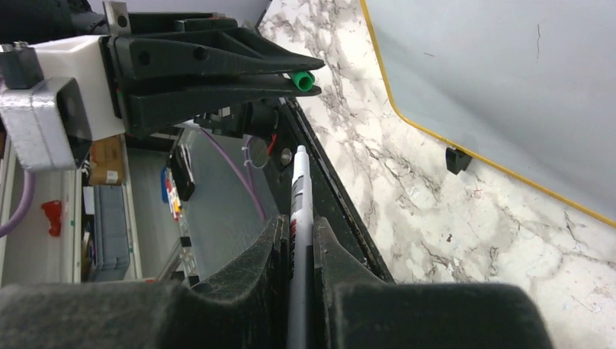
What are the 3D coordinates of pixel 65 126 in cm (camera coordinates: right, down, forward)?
(-12.3, -2.5, 16.9)

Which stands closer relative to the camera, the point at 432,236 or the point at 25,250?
the point at 432,236

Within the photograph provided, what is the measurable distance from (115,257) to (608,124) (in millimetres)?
2285

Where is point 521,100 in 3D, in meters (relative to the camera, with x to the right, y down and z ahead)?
(0.149, -0.052, 0.226)

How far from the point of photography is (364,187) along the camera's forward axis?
0.457 meters

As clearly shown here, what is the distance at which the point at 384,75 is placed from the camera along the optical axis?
1.137ft

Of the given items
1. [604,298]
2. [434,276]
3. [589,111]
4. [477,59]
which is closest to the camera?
[589,111]

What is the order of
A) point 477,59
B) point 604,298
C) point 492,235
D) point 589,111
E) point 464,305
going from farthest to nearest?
point 492,235
point 604,298
point 477,59
point 589,111
point 464,305

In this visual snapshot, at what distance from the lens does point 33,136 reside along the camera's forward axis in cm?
16.0

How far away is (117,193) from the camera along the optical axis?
85.10 inches

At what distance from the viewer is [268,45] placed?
24.3 centimetres

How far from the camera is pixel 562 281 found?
0.911 feet

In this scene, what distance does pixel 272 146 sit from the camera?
62.6 centimetres

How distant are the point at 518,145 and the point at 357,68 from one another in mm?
279

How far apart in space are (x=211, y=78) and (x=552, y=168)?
0.258 metres

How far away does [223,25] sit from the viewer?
239 millimetres

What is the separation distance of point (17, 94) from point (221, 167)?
0.641 meters

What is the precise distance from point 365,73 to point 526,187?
0.261 m

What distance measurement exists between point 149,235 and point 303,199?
2.242 m

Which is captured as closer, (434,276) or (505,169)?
(505,169)

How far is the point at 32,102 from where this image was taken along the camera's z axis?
6.09 inches

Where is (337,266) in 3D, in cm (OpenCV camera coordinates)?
(0.8, 2.4, 8.5)

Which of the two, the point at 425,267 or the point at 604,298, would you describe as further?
the point at 425,267
